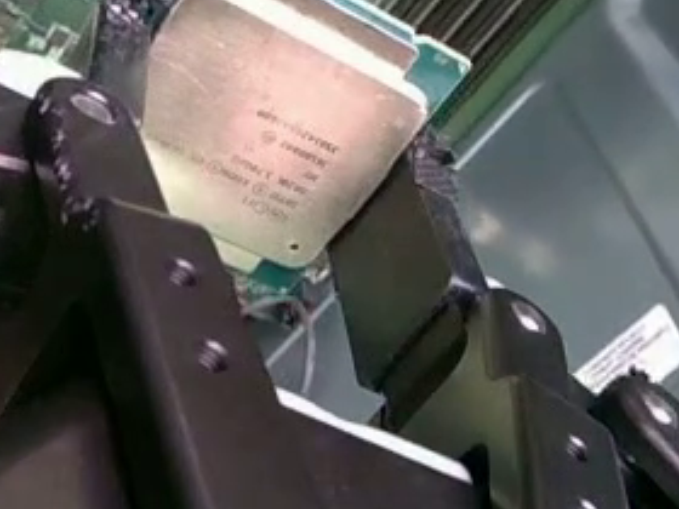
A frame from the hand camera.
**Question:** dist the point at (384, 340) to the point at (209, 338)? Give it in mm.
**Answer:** Around 62 mm, point to point.

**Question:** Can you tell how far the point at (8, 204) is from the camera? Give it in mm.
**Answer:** Roughly 103 mm from the viewpoint.

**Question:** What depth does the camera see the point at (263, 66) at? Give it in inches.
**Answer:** Approximately 5.5 in.

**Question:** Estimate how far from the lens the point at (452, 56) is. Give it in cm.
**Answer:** 14.7 cm.

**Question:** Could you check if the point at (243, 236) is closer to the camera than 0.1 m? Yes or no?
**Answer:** No.

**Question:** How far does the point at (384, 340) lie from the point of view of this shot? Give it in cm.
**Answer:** It's 14.0 cm away.

